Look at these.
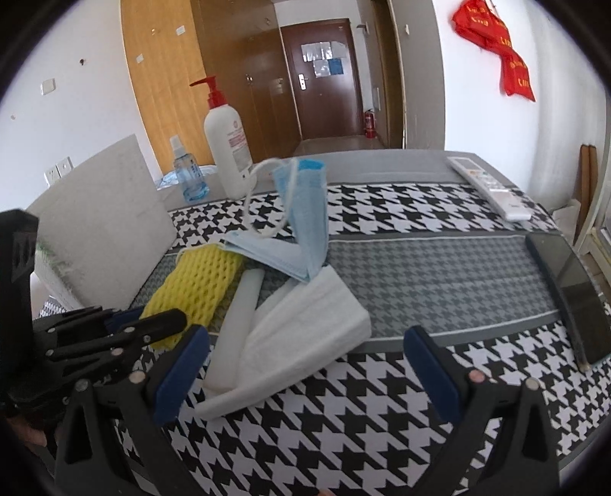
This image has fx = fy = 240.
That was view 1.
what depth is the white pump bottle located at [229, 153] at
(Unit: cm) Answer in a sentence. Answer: The white pump bottle located at [229, 153] lies at roughly 29.5 cm from the camera.
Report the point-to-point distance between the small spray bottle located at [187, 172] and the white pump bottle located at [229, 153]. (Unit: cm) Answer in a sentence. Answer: A straight line from the small spray bottle located at [187, 172] to the white pump bottle located at [229, 153] would be 11.3 cm long.
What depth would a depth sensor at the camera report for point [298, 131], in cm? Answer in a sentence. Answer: Measured from the camera, point [298, 131] is 321.9 cm away.
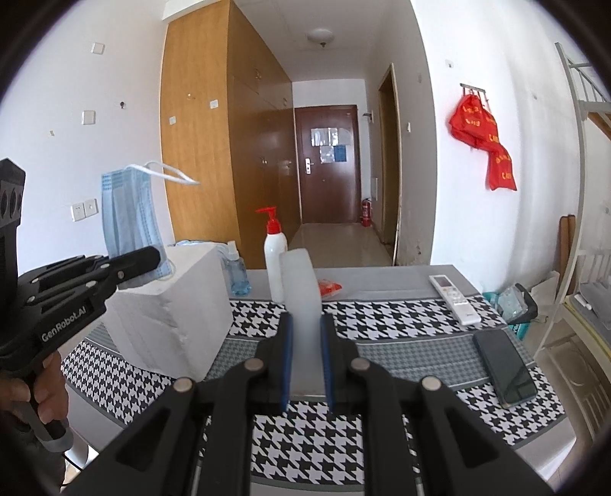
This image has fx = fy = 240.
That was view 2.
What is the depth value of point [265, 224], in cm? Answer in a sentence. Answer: The distance from the camera to point [265, 224] is 213.2 cm.
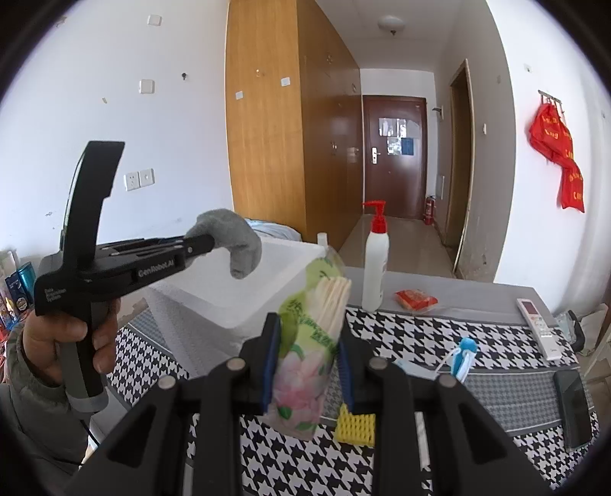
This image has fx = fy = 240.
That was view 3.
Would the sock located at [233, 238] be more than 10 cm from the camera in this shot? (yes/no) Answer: Yes
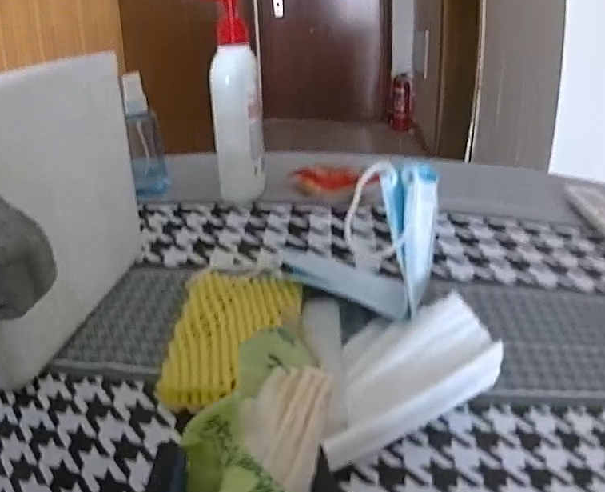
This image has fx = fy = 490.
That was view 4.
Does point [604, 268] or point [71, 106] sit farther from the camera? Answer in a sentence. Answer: As for point [604, 268] and point [71, 106], the farther away is point [604, 268].
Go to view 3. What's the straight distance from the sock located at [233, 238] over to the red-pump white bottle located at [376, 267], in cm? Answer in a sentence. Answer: The actual distance between the sock located at [233, 238] and the red-pump white bottle located at [376, 267] is close to 24.3 cm.
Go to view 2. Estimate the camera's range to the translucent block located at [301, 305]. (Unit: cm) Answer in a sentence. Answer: The translucent block located at [301, 305] has a depth from the camera of 13.0 cm.
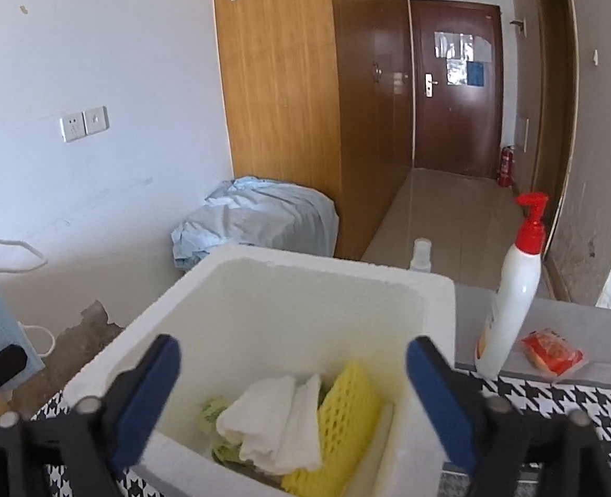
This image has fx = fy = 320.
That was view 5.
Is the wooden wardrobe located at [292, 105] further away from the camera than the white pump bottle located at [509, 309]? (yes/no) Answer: Yes
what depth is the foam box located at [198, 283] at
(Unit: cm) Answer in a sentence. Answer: The camera is separated from the foam box located at [198, 283] by 20.7 cm.
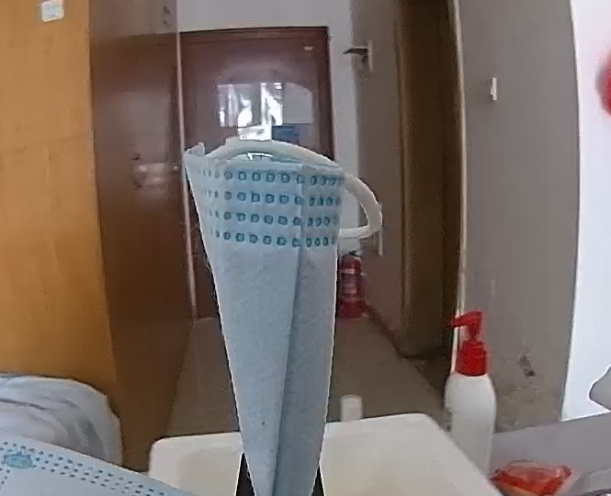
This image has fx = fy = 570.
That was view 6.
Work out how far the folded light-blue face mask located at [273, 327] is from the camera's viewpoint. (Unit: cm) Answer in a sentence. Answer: The picture puts the folded light-blue face mask located at [273, 327] at a depth of 7.7 cm.
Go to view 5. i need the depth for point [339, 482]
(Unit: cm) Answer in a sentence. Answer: Relative to the camera, point [339, 482] sits at a depth of 18.4 cm.
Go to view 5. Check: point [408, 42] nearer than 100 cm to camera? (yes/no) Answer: No
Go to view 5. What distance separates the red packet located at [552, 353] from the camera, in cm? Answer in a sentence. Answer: The distance from the camera to the red packet located at [552, 353] comes out to 27.6 cm.
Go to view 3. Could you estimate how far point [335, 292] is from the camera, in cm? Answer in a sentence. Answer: The scene depth at point [335, 292] is 10.5 cm.
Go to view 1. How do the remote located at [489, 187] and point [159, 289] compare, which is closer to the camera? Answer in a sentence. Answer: Between the remote located at [489, 187] and point [159, 289], the lens is nearest to point [159, 289].
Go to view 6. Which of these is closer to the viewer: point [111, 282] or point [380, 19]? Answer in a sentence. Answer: Comparing point [111, 282] and point [380, 19], the smaller distance from the camera belongs to point [111, 282].
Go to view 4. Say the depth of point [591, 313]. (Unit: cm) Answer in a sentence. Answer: The range from the camera to point [591, 313] is 31.1 cm.
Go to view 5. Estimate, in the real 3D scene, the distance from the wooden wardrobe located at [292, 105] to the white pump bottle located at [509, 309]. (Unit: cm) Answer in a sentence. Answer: The wooden wardrobe located at [292, 105] and the white pump bottle located at [509, 309] sit about 127.9 cm from each other.
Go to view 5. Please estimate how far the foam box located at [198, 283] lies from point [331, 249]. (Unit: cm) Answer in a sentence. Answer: The direct distance between the foam box located at [198, 283] and point [331, 249] works out to 125.2 cm.
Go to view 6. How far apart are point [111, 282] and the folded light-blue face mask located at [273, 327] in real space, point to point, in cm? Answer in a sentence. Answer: The folded light-blue face mask located at [273, 327] lies at a distance from point [111, 282] of about 150.6 cm.
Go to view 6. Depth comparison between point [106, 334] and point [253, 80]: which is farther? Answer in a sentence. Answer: Out of point [106, 334] and point [253, 80], the one further from the camera is point [253, 80].
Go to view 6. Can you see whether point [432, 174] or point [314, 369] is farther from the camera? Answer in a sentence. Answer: Between point [432, 174] and point [314, 369], the object deeper in the scene is point [432, 174].
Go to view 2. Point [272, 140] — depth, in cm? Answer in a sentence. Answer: The depth of point [272, 140] is 224.1 cm.
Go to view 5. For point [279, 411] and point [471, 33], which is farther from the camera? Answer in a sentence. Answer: Of point [279, 411] and point [471, 33], the one sitting further away is point [471, 33].
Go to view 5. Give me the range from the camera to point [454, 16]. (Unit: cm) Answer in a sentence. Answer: The range from the camera to point [454, 16] is 251.1 cm.
